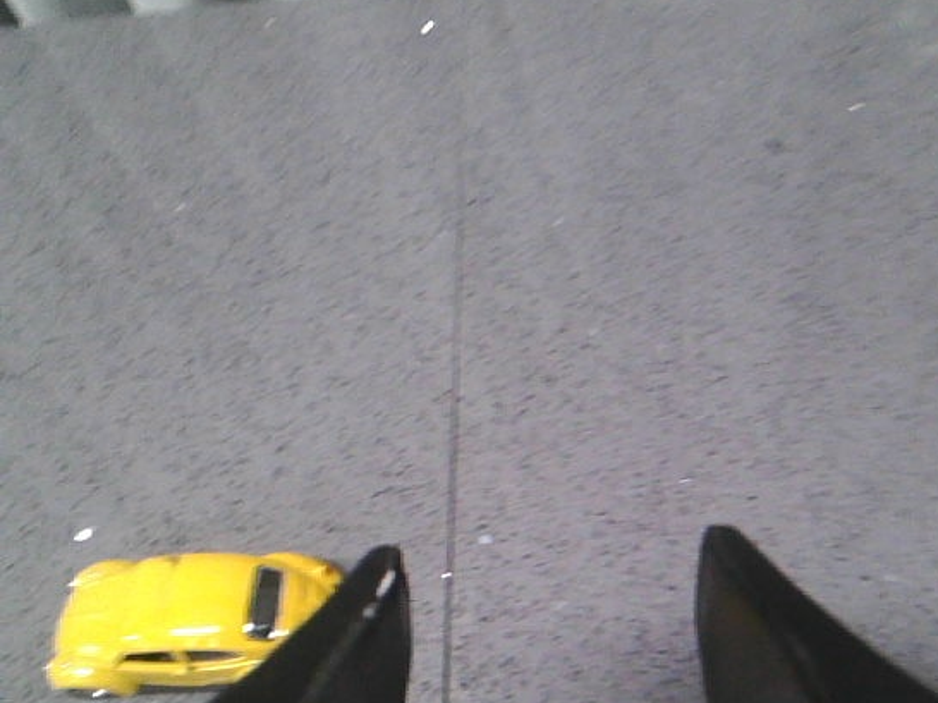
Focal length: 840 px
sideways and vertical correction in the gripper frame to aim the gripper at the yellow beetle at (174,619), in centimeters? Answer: left by 13.1; down by 11.3
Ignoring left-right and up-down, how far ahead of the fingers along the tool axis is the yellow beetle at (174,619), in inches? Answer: 5.7
